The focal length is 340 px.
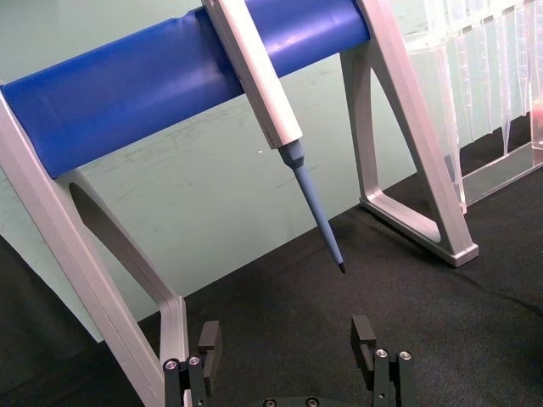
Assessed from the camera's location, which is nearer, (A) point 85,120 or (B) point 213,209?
(A) point 85,120

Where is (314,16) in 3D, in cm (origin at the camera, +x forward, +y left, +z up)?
(25.2, -3.1, 13.8)

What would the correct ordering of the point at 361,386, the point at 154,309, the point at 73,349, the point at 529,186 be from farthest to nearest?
the point at 154,309, the point at 73,349, the point at 529,186, the point at 361,386

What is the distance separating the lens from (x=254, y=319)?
0.327 meters

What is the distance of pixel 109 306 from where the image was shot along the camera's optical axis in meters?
0.230

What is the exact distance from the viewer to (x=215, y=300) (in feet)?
1.231

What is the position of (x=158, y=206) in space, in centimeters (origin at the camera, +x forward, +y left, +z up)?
(64.6, 22.2, -1.5)

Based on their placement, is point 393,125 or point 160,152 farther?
point 393,125

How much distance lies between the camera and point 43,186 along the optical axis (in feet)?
0.730

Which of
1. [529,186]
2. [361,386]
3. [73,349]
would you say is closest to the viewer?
[361,386]

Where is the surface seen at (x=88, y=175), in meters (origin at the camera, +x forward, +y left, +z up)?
(0.593, 0.329, 0.042)

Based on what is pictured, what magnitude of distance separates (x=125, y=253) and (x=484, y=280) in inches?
12.66

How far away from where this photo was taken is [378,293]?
29.7cm

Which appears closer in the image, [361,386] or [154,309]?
[361,386]

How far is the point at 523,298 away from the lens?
0.245 metres

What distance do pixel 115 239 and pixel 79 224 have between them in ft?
0.278

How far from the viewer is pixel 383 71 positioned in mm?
266

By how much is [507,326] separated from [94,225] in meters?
0.338

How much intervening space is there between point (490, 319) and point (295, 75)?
56.1cm

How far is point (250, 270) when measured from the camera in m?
0.402

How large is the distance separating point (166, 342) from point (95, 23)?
51.9 centimetres

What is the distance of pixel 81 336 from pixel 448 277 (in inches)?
24.21

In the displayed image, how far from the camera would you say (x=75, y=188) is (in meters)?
0.270
